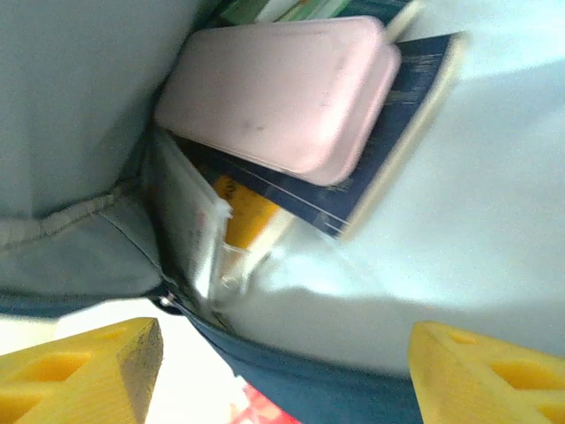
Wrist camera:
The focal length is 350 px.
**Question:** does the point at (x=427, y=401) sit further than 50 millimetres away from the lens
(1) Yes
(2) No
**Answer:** (1) Yes

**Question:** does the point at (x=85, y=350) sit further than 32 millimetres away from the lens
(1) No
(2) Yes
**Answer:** (2) Yes

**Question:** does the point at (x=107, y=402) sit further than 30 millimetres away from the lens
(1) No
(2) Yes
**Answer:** (2) Yes

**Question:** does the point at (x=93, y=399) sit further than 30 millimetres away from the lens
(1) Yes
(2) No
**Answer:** (1) Yes

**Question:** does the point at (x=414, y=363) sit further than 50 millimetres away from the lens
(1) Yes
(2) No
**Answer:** (1) Yes

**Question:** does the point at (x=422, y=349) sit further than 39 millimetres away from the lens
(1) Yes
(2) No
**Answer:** (1) Yes

